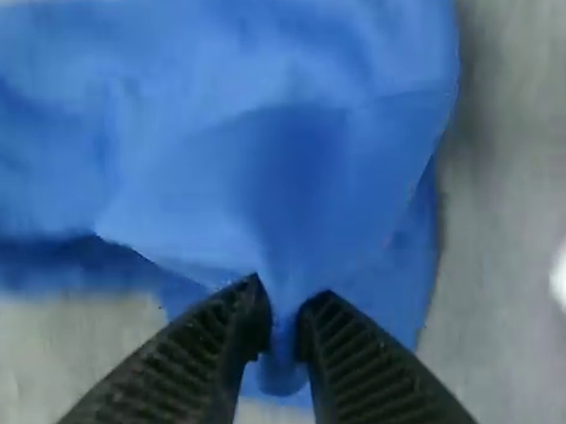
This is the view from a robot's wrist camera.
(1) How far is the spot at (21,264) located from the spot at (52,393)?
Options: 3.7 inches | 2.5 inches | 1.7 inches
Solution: 2.5 inches
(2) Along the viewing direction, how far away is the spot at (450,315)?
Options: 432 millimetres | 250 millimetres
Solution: 250 millimetres
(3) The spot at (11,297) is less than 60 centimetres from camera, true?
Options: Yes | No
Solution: Yes
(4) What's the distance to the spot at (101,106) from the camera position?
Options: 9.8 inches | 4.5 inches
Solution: 9.8 inches
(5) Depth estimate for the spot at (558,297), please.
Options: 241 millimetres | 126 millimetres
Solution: 241 millimetres
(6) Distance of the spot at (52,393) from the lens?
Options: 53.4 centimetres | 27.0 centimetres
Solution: 27.0 centimetres
